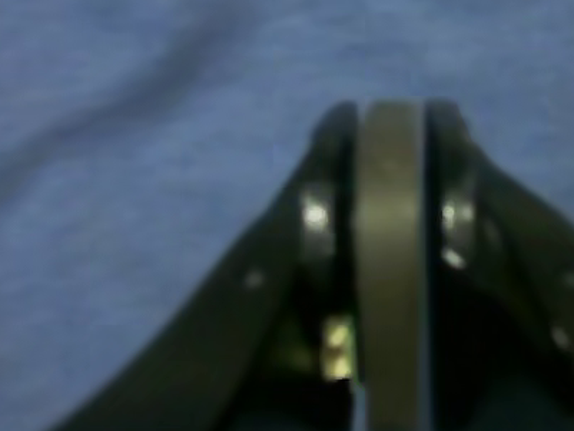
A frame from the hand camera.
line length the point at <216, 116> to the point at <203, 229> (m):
0.02
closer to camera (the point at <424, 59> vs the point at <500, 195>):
point at <500, 195>
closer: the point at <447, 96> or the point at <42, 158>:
point at <447, 96>
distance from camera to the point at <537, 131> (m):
0.14
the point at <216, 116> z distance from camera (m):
0.17
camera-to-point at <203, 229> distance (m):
0.17
